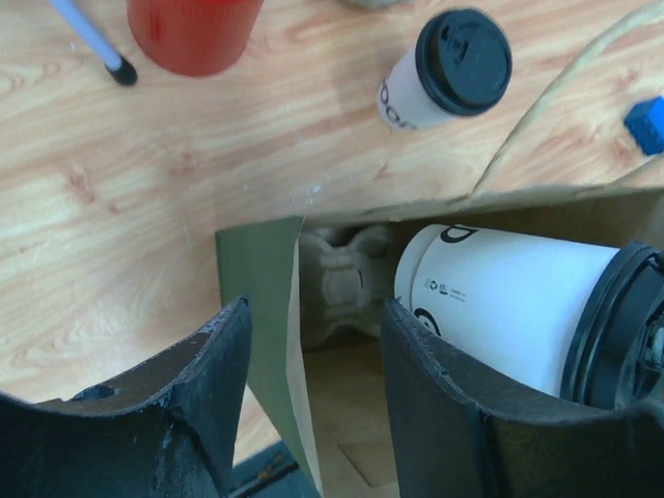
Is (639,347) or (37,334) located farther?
(37,334)

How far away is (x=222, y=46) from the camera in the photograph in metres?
0.359

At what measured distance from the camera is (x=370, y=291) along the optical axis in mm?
425

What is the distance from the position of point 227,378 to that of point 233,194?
12.99 inches

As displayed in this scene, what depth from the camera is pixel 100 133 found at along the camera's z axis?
14.83 inches

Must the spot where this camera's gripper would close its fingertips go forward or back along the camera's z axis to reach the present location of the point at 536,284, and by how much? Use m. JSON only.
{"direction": "forward", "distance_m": 0.047}

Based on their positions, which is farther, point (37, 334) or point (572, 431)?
point (37, 334)

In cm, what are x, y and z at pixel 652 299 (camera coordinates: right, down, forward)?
(12.4, 2.0, 17.5)

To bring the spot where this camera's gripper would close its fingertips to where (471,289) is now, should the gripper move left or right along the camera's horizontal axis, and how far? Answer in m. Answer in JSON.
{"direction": "right", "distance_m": 0.072}

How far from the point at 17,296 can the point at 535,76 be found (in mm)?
594

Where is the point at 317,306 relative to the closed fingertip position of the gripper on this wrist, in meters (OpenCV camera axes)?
(-0.008, 0.033, 0.255)

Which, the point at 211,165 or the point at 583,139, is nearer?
the point at 211,165

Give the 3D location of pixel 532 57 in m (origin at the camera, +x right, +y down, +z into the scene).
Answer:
(0.243, -0.232, 0.548)

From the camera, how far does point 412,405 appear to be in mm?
101

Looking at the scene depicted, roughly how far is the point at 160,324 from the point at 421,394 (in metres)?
0.347

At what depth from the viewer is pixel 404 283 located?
0.256 meters

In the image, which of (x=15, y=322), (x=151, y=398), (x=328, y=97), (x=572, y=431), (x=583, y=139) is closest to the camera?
(x=572, y=431)

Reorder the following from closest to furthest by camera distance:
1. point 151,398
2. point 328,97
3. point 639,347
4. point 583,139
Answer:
point 151,398 < point 639,347 < point 328,97 < point 583,139

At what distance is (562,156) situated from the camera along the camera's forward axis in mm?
563

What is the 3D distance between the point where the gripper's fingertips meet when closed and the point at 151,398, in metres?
0.085

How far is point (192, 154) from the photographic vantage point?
404mm

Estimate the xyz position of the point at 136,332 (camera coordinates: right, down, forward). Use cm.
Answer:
(-17.1, 7.3, 38.5)

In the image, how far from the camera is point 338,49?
0.457 m

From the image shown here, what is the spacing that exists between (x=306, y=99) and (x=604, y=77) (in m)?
0.415

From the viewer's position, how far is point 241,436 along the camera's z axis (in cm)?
41.5

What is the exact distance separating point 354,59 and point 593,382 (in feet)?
1.274

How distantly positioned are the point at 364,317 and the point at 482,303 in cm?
21.8
